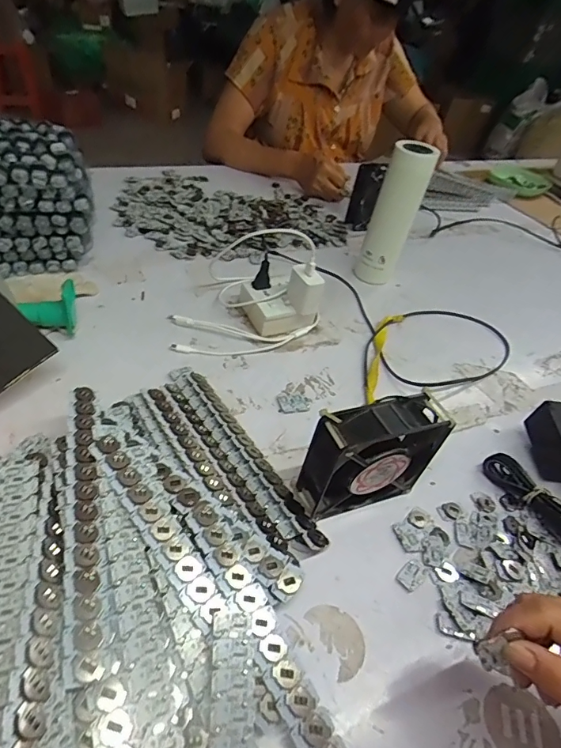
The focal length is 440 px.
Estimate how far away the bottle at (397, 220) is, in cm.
71.4
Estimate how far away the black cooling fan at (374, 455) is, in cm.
41.9
